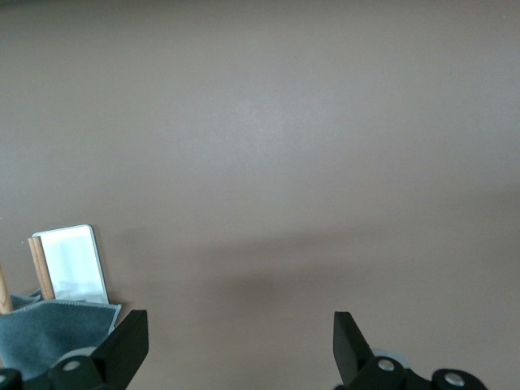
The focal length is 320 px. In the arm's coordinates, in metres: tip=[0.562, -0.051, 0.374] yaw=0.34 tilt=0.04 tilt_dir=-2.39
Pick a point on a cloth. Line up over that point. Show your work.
Cloth: pixel (42, 331)
Going straight down, the gripper lands at: (264, 211)
Gap right in the image ≈ -0.319 m
Gap up in the image ≈ -0.151 m
Image right, in the arm's axes = (cos(yaw), sin(yaw)) = (cos(0.34), sin(0.34)) = (0.943, 0.333)
Image up, in the arm's axes = (-sin(yaw), cos(yaw)) = (-0.333, 0.943)
Move = gap right × image right + gap up × image up = -0.319 × (0.943, 0.333) + (-0.151) × (-0.333, 0.943) = (-0.251, -0.249) m
Goal = tip + move = (0.562, -0.051) + (-0.251, -0.249) = (0.311, -0.300) m
Distance to move = √((-0.251)² + (-0.249)²) = 0.354 m
Lined up before moving (within 0.02 m)? 0.354 ≥ 0.02, so no
